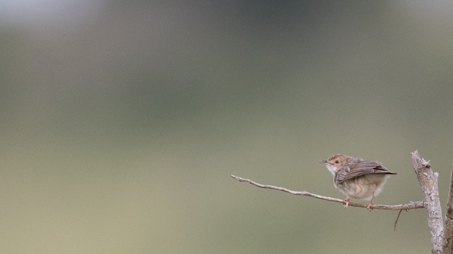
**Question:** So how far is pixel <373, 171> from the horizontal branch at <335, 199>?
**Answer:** 11.4 inches.

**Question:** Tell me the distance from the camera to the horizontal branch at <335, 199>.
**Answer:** 31.1 inches.

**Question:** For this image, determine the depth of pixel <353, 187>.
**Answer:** 44.2 inches.

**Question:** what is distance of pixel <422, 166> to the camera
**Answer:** 29.5 inches.

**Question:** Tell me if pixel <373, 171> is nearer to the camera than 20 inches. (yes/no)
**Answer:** No.

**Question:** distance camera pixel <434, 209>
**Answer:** 28.8 inches.

